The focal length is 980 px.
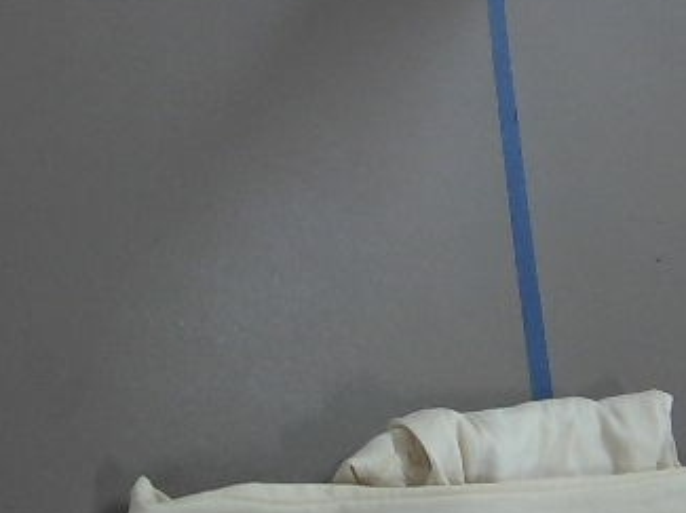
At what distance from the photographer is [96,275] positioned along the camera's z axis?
306 millimetres

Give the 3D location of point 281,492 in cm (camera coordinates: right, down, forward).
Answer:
(-1.9, 7.1, 29.8)

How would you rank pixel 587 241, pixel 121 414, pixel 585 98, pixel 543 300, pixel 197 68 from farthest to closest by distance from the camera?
1. pixel 585 98
2. pixel 587 241
3. pixel 543 300
4. pixel 197 68
5. pixel 121 414

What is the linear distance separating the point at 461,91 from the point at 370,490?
7.33 inches

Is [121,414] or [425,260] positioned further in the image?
[425,260]

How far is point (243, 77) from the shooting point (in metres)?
0.368

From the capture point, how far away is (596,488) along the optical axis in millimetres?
362

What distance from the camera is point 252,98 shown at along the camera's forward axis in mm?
366

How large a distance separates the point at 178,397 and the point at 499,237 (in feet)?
0.512

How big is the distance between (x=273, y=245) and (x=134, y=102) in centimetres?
7.0

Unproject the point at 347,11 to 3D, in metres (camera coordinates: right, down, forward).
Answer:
(0.002, -0.103, 0.410)

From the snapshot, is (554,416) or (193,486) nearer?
(193,486)

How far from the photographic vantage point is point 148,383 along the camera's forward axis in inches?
11.82

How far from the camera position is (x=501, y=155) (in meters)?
0.418

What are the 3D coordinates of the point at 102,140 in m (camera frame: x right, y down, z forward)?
(-0.081, -0.039, 0.327)

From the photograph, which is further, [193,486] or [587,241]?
[587,241]

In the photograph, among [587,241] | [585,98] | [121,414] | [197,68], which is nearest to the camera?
[121,414]

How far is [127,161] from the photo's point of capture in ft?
1.078

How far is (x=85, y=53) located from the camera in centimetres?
33.8

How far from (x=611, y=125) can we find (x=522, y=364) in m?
0.145

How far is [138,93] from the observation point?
342 mm

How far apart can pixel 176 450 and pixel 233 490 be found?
0.070 feet

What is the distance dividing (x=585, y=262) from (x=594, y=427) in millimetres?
73
